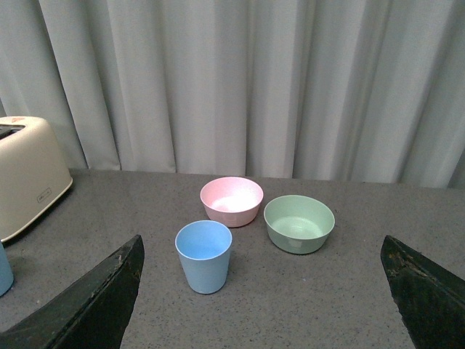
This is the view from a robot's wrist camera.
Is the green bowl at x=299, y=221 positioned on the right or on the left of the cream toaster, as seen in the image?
Right.
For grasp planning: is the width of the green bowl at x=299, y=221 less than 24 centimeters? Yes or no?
Yes.
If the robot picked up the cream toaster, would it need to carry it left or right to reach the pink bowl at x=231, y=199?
Right.
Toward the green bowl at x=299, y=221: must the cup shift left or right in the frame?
Right.
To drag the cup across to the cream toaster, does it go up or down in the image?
Up.
